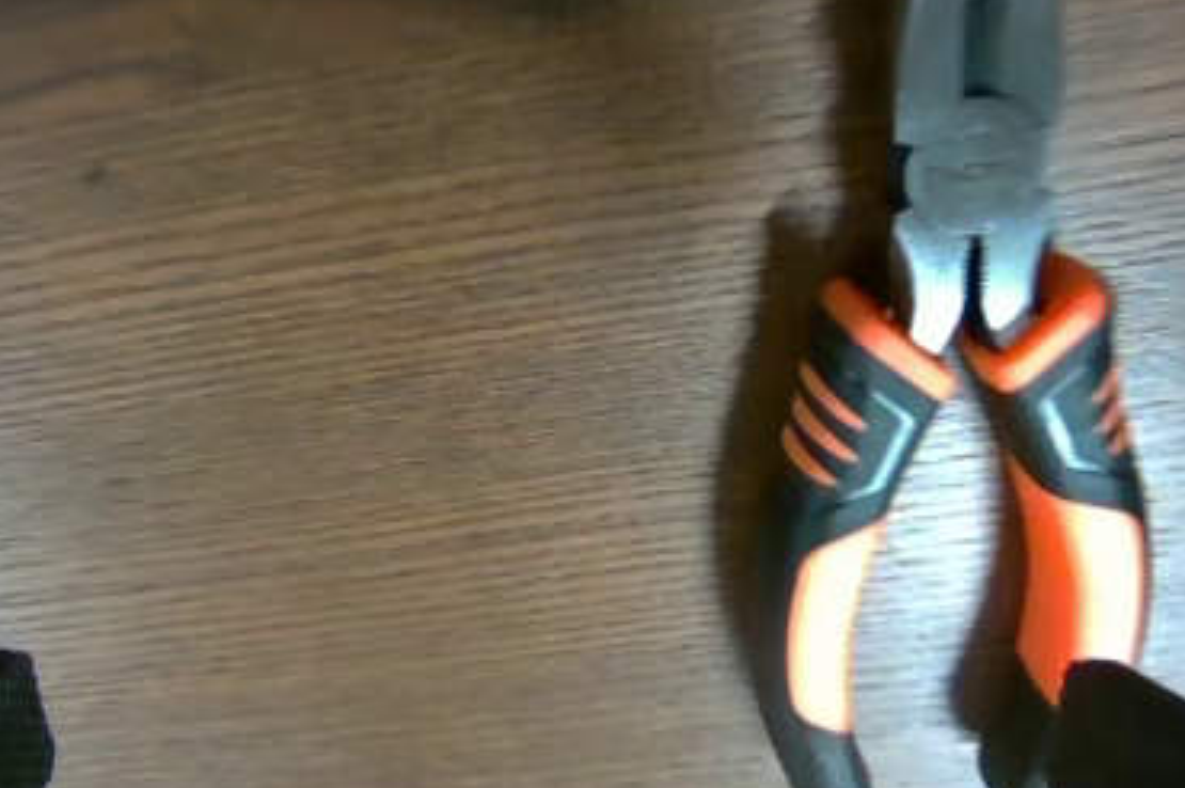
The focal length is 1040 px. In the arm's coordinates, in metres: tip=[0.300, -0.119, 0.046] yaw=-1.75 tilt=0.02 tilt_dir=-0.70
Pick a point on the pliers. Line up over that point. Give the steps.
Pliers: at (991, 289)
Spot straight below the gripper: (542, 417)
Error right in the picture ≈ 0.053 m
Error up in the picture ≈ 0.025 m
Picture right, in the arm's axes = (cos(yaw), sin(yaw)) = (cos(-1.75), sin(-1.75)) = (-0.178, -0.984)
Picture up, in the arm's axes = (-sin(yaw), cos(yaw)) = (0.984, -0.178)
Move = error right × picture right + error up × picture up = 0.053 × (-0.178, -0.984) + 0.025 × (0.984, -0.178) = (0.015, -0.057) m
Goal = tip + move = (0.300, -0.119) + (0.015, -0.057) = (0.315, -0.176) m
Length of the move = √(0.015² + (-0.057)²) = 0.059 m
Lined up to begin with (within 0.02 m)? 0.059 ≥ 0.02, so no
